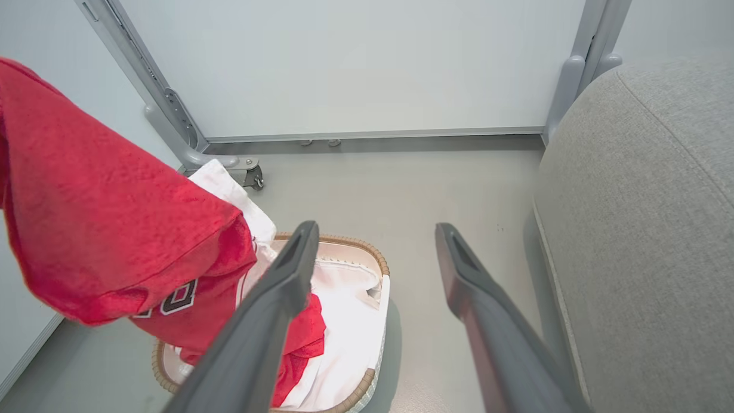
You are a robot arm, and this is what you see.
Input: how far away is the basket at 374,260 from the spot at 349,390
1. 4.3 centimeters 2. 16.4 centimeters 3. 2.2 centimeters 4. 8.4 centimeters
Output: 2
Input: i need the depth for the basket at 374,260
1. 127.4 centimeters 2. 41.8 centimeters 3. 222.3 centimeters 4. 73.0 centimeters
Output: 2
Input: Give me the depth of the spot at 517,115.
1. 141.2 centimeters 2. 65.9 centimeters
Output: 2
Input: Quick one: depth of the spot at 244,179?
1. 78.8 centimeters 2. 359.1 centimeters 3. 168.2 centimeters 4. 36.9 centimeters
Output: 1
